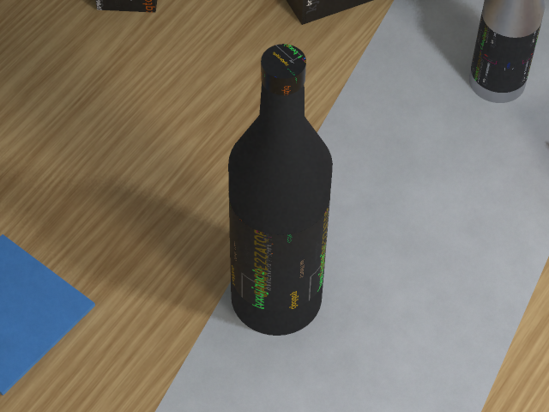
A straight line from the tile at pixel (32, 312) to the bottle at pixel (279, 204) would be 10.7 inches long.
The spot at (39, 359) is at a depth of 45.0 inches.
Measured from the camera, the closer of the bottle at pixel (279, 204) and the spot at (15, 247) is the bottle at pixel (279, 204).
